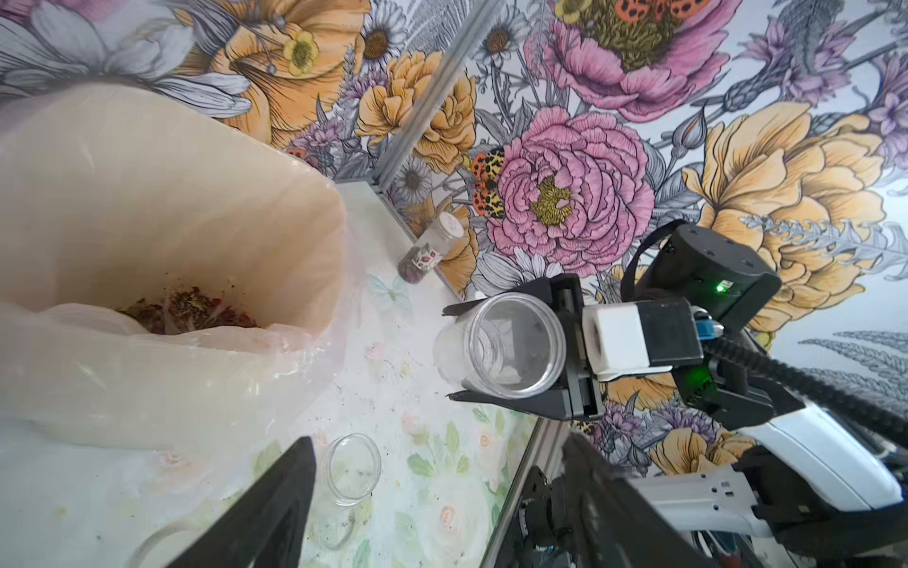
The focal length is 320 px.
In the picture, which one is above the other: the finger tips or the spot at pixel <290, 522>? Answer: the finger tips
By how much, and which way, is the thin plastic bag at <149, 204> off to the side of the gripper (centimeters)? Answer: 28 cm to the left
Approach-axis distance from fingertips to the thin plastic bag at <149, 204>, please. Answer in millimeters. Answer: 240 mm
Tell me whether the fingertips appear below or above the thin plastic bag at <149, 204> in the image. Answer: below
